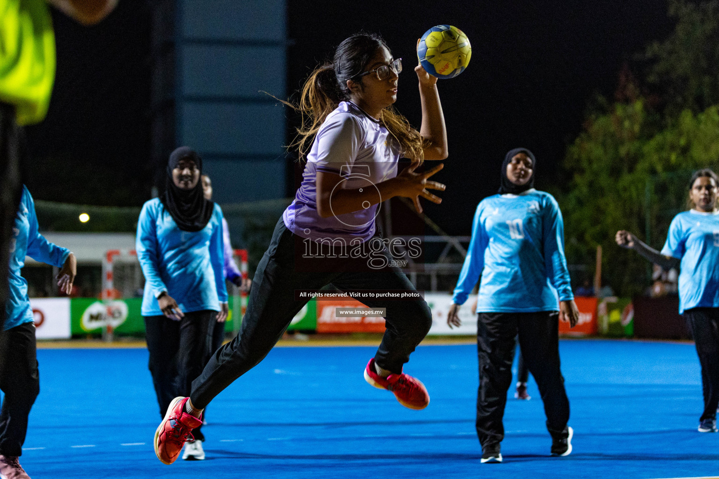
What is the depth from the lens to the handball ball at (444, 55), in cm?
805.3
